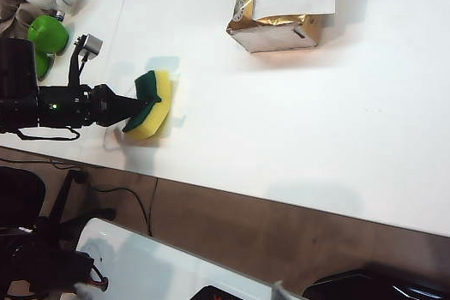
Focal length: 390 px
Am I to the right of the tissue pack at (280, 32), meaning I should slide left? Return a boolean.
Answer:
false
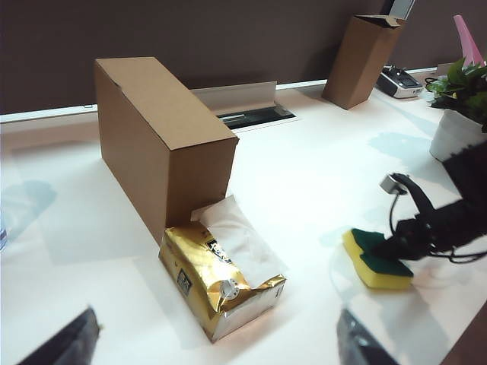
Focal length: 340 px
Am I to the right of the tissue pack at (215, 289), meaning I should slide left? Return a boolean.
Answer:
true
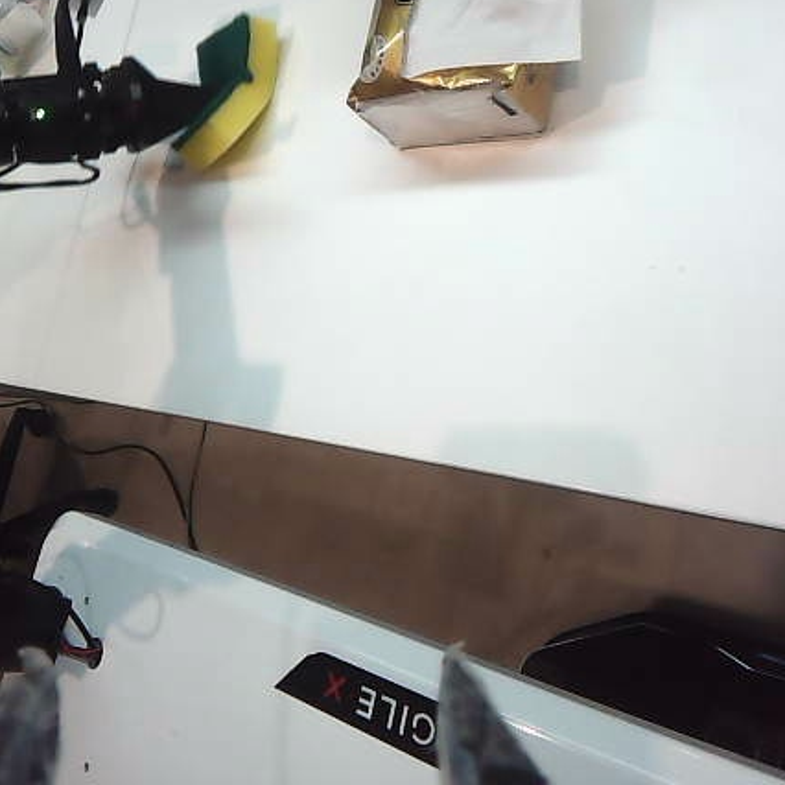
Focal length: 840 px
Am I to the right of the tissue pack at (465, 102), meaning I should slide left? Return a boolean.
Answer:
false
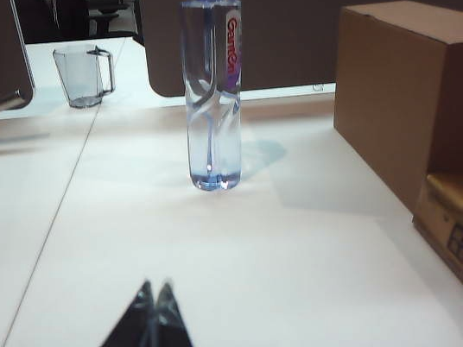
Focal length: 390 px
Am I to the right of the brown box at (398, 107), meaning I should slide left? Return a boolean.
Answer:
false
